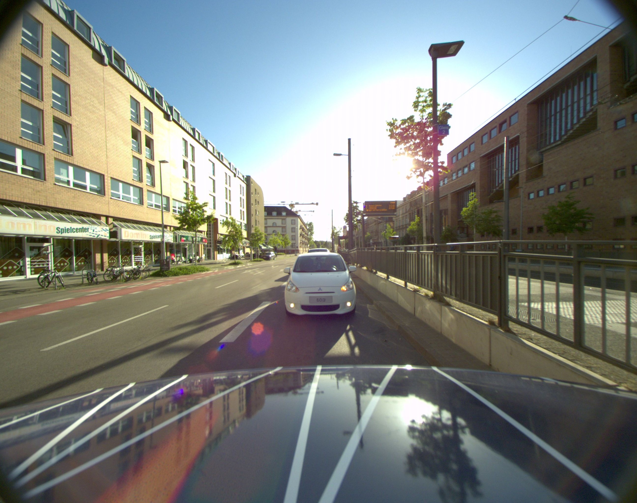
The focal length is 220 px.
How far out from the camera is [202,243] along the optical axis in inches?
1262

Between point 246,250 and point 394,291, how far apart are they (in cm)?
5214

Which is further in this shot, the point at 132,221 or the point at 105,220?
the point at 132,221

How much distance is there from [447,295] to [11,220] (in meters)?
21.0

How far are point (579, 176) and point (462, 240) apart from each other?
21698 millimetres

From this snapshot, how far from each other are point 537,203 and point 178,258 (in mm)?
45298

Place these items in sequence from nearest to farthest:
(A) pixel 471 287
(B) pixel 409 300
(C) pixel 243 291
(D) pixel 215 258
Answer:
(A) pixel 471 287 → (B) pixel 409 300 → (C) pixel 243 291 → (D) pixel 215 258

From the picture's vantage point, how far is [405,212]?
7072cm

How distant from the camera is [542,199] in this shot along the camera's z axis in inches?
1067

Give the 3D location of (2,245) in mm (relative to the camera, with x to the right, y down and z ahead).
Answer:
(-18351, -510, 12920)

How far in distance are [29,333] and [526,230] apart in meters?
41.8

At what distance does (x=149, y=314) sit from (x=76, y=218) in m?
16.6

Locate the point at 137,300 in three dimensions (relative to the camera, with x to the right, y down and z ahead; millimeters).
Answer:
(-6871, 1771, 8457)

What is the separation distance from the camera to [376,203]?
11220 mm

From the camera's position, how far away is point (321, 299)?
189 inches

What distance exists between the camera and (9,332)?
5.29m

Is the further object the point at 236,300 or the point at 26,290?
the point at 26,290

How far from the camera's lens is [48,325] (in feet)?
18.8

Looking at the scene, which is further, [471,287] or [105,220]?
[105,220]

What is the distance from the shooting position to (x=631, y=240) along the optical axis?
19.4 metres

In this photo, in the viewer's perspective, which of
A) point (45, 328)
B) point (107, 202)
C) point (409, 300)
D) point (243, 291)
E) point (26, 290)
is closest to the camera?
point (409, 300)

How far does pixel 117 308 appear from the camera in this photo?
7.36 metres

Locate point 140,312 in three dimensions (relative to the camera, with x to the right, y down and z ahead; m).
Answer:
(-5.40, 1.75, 6.74)
